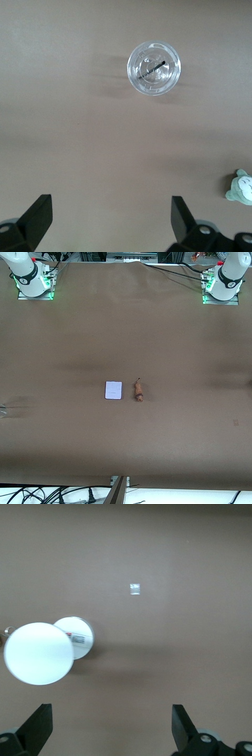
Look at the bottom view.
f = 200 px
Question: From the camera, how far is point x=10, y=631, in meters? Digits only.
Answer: 0.576

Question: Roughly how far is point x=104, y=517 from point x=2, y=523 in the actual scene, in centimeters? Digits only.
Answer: 27.4

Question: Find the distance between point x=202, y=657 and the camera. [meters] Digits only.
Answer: 0.600

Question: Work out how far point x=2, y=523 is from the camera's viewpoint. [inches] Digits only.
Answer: 21.4

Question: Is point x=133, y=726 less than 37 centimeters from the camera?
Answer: No.

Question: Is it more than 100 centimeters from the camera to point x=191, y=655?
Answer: No.

